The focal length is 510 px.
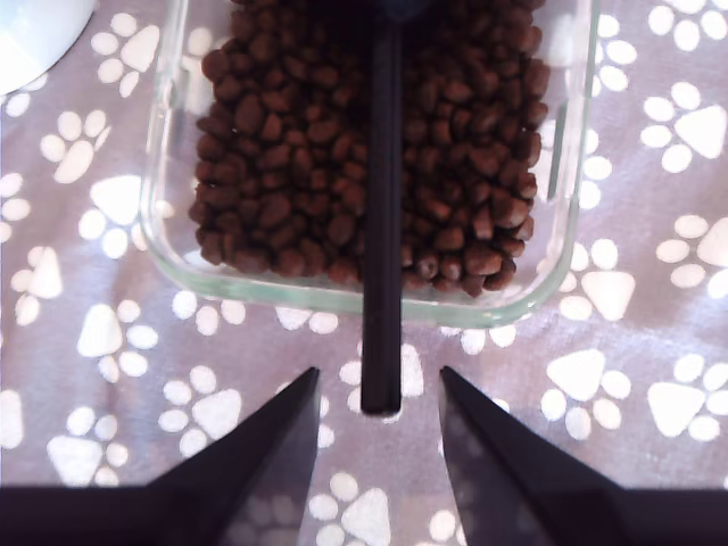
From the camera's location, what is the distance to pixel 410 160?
0.523 ft

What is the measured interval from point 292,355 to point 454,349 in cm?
6.2

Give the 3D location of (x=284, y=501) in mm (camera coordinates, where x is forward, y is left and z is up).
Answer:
(97, 16, -42)

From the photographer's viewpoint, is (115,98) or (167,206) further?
(115,98)

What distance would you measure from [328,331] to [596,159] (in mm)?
120

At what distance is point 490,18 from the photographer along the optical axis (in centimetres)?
16.2

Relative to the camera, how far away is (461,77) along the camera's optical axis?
0.160m

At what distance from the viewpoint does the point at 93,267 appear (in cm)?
19.8

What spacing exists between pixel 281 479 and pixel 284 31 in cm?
12.9

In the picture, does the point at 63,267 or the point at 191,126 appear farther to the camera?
the point at 63,267

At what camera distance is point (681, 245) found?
0.625ft

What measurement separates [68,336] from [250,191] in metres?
0.102

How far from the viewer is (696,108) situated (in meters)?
0.193

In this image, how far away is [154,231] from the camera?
0.461ft

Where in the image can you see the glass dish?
[172, 228]

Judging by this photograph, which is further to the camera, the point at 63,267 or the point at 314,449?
the point at 63,267

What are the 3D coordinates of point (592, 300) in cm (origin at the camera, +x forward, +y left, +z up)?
(19.1, -8.2, -0.9)

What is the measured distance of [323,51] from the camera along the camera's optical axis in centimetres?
16.0
